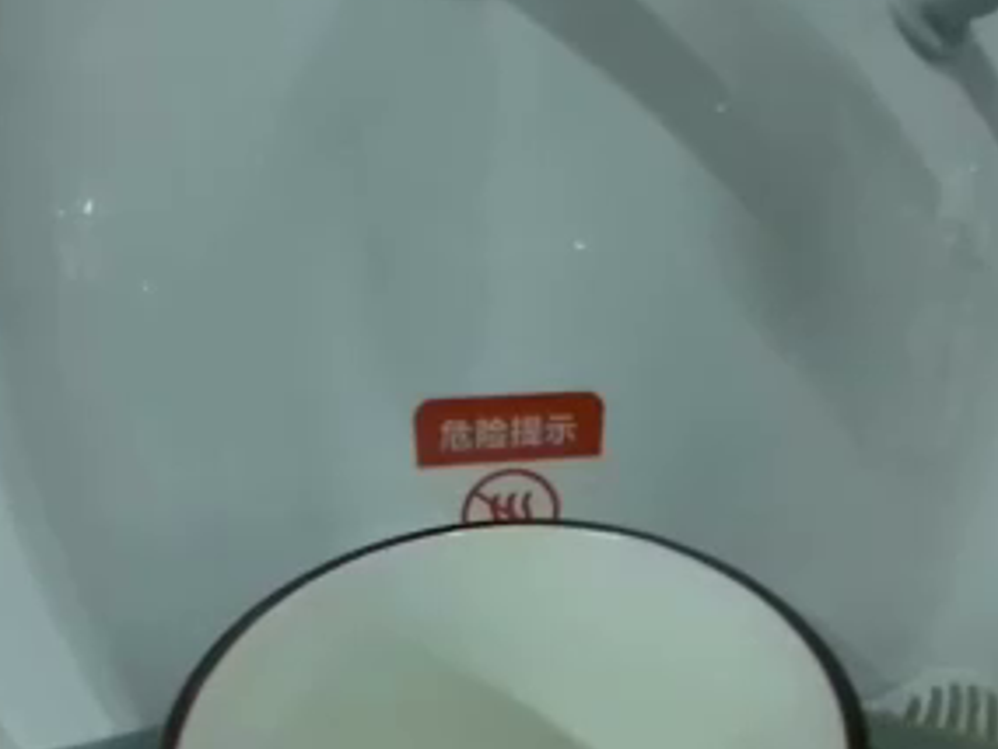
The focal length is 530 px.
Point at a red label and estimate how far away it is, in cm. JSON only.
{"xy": [544, 425], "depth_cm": 8.7}
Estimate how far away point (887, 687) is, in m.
0.132
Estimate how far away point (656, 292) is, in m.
0.084
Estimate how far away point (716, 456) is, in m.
0.095
